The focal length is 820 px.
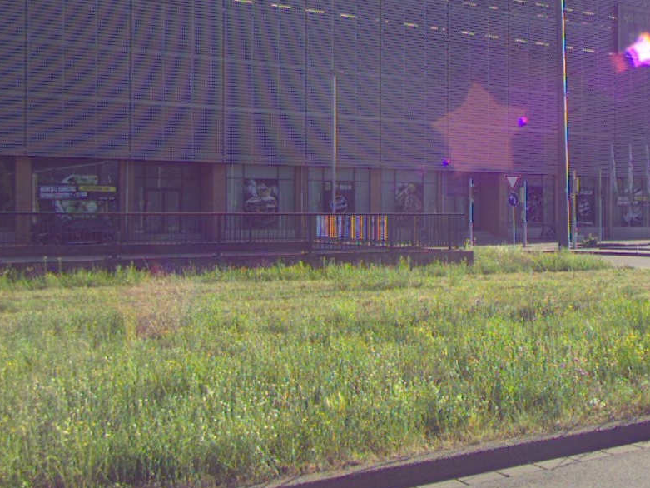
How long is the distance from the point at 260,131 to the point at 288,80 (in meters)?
3.52

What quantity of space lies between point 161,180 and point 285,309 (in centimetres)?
3860

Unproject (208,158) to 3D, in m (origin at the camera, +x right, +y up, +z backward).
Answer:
(-6.75, 4.81, -47.88)

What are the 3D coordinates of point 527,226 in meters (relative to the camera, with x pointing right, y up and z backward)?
(14.06, 1.22, -56.36)

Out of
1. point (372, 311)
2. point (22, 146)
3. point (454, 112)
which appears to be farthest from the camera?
point (454, 112)

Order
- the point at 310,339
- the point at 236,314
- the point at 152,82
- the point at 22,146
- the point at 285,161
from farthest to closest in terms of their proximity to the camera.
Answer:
the point at 285,161
the point at 152,82
the point at 22,146
the point at 236,314
the point at 310,339

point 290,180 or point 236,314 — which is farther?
point 290,180

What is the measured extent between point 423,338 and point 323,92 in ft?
140

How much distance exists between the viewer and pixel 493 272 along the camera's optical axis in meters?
19.5

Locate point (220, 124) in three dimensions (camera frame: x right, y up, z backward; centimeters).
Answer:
(-599, 666, -4749)

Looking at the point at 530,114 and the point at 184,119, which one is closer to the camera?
the point at 184,119

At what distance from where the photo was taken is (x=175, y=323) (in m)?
9.32

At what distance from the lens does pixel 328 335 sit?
8.62 m

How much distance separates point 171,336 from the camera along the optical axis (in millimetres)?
9103

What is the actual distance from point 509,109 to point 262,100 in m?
19.6

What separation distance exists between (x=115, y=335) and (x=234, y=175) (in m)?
39.7

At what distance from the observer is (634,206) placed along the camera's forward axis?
64.8 m

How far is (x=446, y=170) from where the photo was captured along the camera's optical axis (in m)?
58.6

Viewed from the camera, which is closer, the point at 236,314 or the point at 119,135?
the point at 236,314

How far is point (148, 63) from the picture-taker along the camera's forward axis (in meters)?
45.3

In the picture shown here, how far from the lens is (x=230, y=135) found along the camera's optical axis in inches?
1878

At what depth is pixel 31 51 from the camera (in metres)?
42.5

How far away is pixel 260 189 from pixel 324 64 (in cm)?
855
